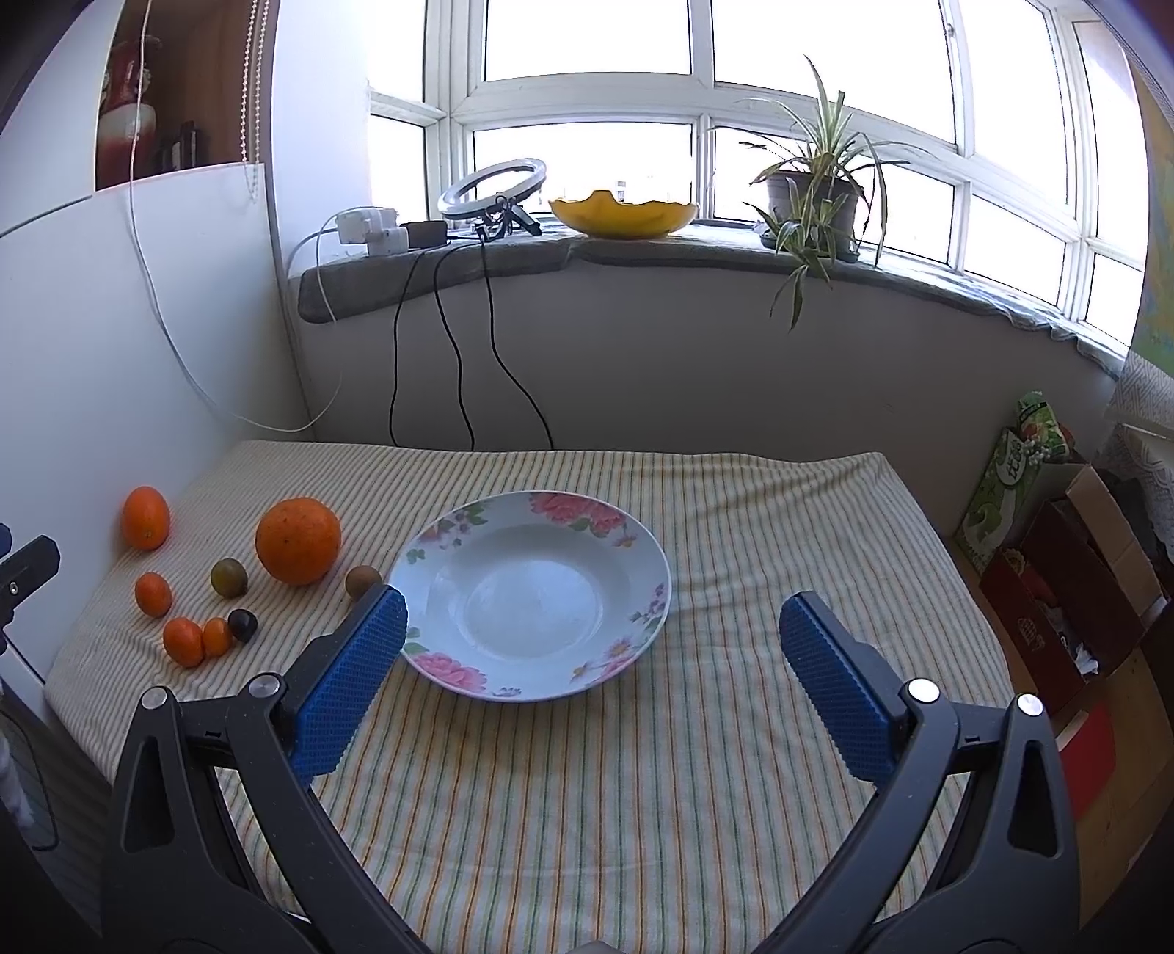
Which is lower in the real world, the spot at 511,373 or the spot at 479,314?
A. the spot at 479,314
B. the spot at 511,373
B. the spot at 511,373

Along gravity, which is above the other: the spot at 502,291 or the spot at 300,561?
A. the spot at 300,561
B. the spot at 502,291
B. the spot at 502,291

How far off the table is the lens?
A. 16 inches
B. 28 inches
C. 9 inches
C. 9 inches

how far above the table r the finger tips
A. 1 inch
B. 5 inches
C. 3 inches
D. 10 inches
B. 5 inches

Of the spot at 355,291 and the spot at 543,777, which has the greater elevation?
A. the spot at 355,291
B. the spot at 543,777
A. the spot at 355,291

